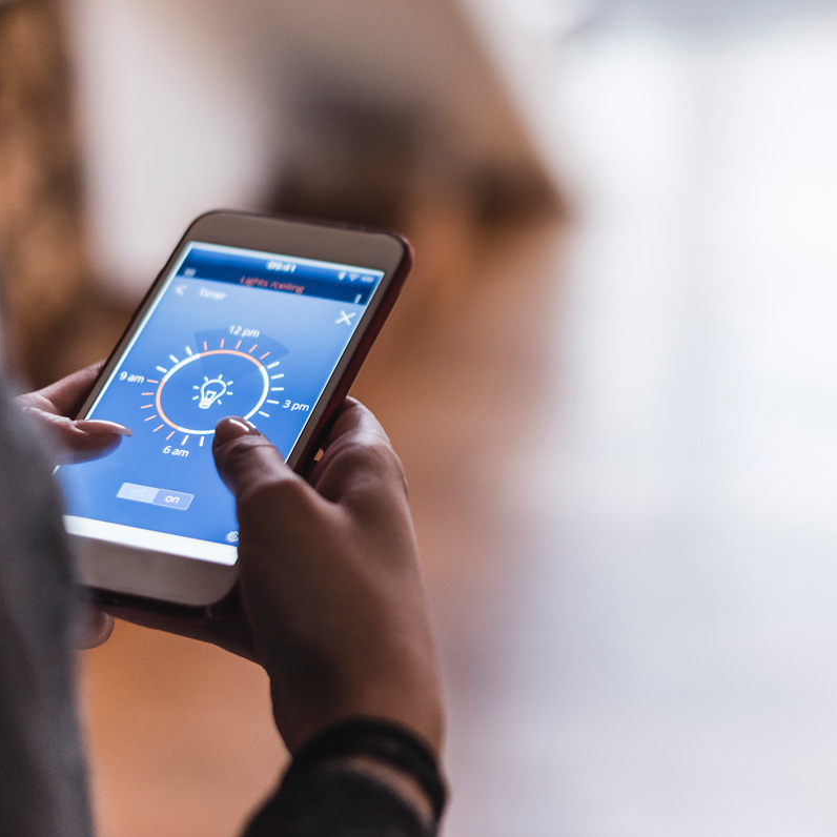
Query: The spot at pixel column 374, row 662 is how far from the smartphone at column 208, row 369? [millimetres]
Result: 134
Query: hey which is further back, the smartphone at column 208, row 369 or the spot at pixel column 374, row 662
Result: smartphone at column 208, row 369
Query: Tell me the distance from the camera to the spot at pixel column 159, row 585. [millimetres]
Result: 493
